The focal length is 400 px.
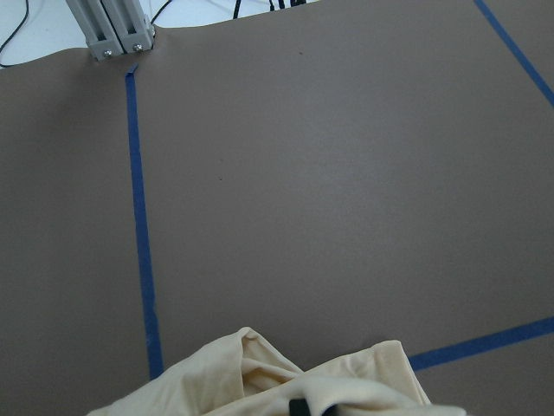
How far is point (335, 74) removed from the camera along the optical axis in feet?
1.355

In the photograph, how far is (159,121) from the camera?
1.298ft

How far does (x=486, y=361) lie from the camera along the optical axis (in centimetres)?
27.3

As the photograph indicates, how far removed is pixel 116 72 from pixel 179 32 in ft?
0.285

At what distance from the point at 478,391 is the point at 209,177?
0.263 m

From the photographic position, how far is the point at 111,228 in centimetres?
34.1

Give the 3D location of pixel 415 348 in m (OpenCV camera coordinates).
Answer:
(0.096, 0.099, 0.280)

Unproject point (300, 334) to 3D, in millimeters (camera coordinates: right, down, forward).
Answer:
(16, 92, 288)

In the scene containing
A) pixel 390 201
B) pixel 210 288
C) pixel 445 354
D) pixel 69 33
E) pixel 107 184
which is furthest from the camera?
pixel 69 33

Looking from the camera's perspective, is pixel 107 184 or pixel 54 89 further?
pixel 54 89

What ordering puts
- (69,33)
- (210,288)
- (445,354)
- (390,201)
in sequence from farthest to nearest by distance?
(69,33)
(390,201)
(210,288)
(445,354)

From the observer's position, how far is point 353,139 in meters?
0.372

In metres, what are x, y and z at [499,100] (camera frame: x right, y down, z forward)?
(0.212, -0.101, 0.383)

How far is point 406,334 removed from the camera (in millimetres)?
284

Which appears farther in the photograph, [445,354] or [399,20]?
[399,20]

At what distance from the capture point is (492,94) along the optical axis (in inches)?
15.28

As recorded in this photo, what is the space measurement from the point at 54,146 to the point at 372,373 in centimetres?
35.0

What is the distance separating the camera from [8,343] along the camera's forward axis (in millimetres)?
297

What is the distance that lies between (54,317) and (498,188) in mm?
372

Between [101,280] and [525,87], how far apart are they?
426 millimetres

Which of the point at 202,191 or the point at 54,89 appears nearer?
the point at 202,191

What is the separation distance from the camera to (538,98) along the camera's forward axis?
0.382m

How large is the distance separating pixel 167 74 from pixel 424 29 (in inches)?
11.15
